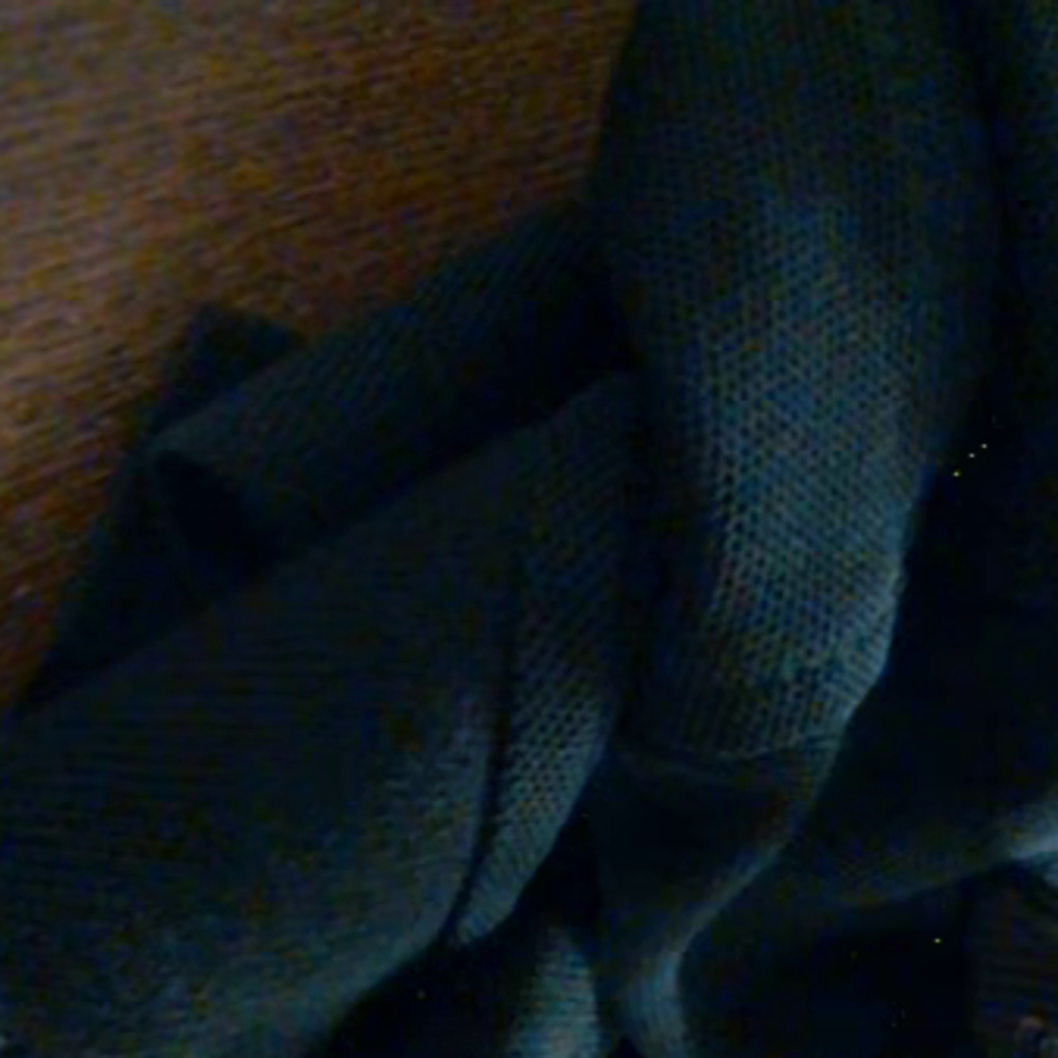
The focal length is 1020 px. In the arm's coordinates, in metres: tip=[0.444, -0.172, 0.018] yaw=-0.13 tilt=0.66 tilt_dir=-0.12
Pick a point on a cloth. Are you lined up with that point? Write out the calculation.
Cloth: at (730, 574)
Where the gripper would land, going straight down: (502, 925)
Offset right in the picture ≈ 0.008 m
Offset up in the picture ≈ 0.040 m
Picture right, in the arm's axes = (cos(yaw), sin(yaw)) = (cos(-0.13), sin(-0.13)) = (0.992, -0.130)
Picture up, in the arm's axes = (-sin(yaw), cos(yaw)) = (0.130, 0.992)
Move = offset right × picture right + offset up × picture up = 0.008 × (0.992, -0.130) + 0.040 × (0.130, 0.992) = (0.013, 0.039) m
Goal = tip + move = (0.444, -0.172) + (0.013, 0.039) = (0.457, -0.133) m
Length of the move = √(0.013² + 0.039²) = 0.041 m
Lined up (within 0.02 m)? 0.041 ≥ 0.02, so no
